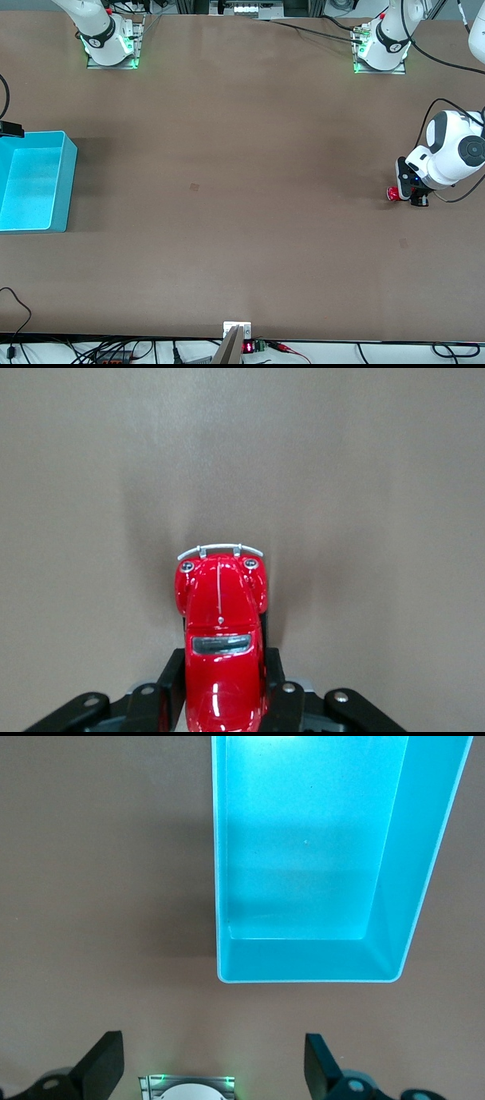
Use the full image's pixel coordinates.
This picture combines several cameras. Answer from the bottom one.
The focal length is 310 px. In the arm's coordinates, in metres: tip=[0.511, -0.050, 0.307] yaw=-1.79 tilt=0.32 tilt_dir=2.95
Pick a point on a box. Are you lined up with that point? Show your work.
Box: pixel (395, 904)
Going straight down, the gripper lands at: (223, 899)
Error right in the picture: about 0.221 m
Error up in the picture: about -0.017 m
Picture right, in the arm's axes = (cos(yaw), sin(yaw)) = (cos(-1.79), sin(-1.79)) = (-0.217, -0.976)
Picture up, in the arm's axes = (-sin(yaw), cos(yaw)) = (0.976, -0.217)
Move = error right * picture right + error up * picture up = 0.221 * (-0.217, -0.976) + (-0.017) * (0.976, -0.217) = (-0.065, -0.212) m
Target = tip + move = (0.511, -0.050) + (-0.065, -0.212) = (0.446, -0.262) m
Distance to move = sqrt((-0.065)^2 + (-0.212)^2) = 0.222 m
Lined up (within 0.02 m)? 0.222 >= 0.02, so no
